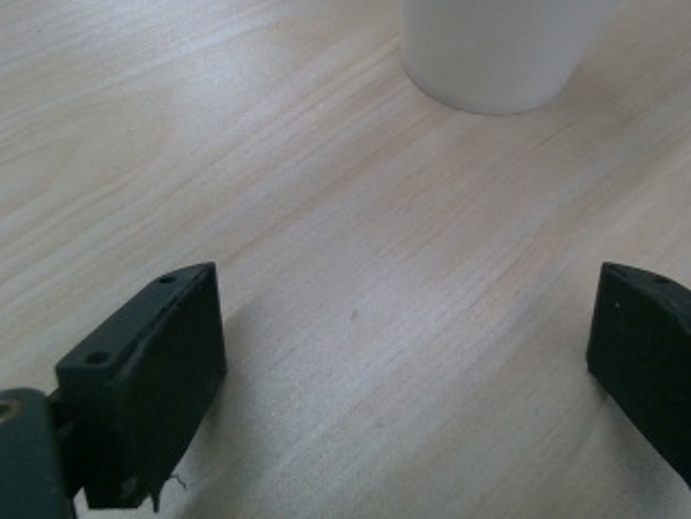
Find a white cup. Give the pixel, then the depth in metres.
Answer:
(495, 55), 0.124 metres

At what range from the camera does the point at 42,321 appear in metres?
0.113

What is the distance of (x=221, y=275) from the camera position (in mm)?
117

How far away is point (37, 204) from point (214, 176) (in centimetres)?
4.8

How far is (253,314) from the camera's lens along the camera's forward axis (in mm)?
111

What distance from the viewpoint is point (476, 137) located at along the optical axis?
0.137 meters

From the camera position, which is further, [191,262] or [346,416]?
[191,262]

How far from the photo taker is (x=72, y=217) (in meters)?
0.127

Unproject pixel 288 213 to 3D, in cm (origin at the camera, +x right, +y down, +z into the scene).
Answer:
(-1.5, -1.2, 12.6)

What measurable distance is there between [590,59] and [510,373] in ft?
0.374

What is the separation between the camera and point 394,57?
15.5 cm

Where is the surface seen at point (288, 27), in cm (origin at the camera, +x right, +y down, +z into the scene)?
(-2.0, -8.1, 16.3)

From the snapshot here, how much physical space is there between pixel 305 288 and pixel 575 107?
10.1 cm

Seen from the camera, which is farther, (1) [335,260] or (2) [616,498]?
(1) [335,260]

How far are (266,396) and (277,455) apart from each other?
0.012 meters

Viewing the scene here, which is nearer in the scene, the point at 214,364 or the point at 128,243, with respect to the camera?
the point at 214,364

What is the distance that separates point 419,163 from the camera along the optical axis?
133 millimetres

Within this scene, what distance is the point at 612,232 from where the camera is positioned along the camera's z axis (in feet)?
0.389
